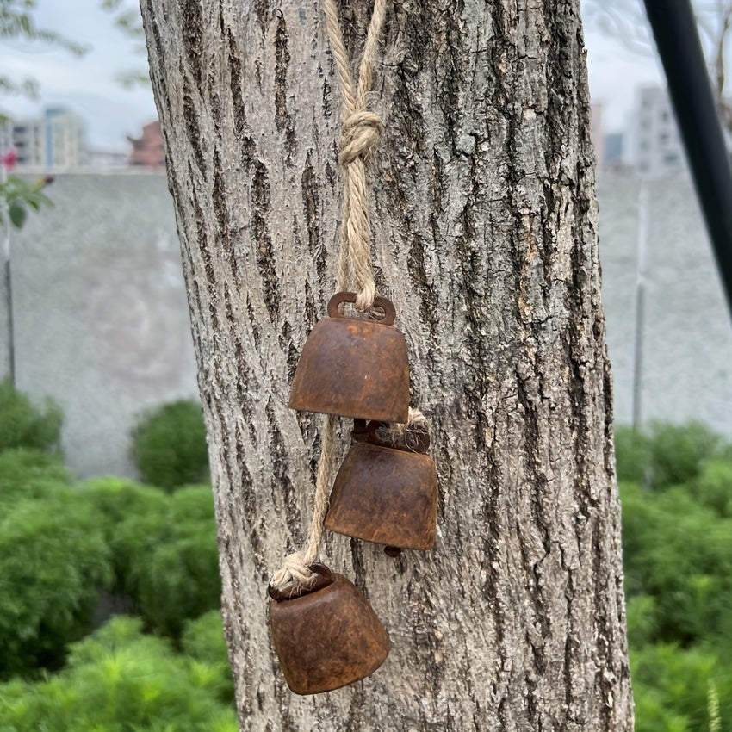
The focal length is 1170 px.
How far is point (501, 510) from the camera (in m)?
0.605
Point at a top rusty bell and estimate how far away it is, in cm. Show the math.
Location: (353, 366)
Endpoints: (351, 292), (355, 418)
Size in the image = √((355 - 351)² + (418 - 292)²) = 126 px
Physical size ≈ 5.9 cm
Depth = focal length × physical size / size in the image = 1170 × 5.9 / 126 = 54.8 cm
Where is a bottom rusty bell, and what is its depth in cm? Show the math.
Location: (325, 635)
Endpoints: (310, 567), (350, 683)
Size in the image = √((350 - 310)² + (683 - 567)²) = 123 px
Physical size ≈ 5.9 cm
Depth = focal length × physical size / size in the image = 1170 × 5.9 / 123 = 56.1 cm
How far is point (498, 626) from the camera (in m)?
0.612
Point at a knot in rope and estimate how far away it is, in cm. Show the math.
Location: (359, 136)
Endpoints: (341, 164), (373, 114)
Size in the image = √((373 - 341)² + (164 - 114)²) = 59 px
Physical size ≈ 2.8 cm
Depth = focal length × physical size / size in the image = 1170 × 2.8 / 59 = 55.5 cm
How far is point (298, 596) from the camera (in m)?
0.575
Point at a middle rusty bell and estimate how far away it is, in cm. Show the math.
Location: (386, 492)
Endpoints: (369, 423), (401, 548)
Size in the image = √((401 - 369)² + (548 - 423)²) = 129 px
Physical size ≈ 6.2 cm
Depth = focal length × physical size / size in the image = 1170 × 6.2 / 129 = 56.2 cm
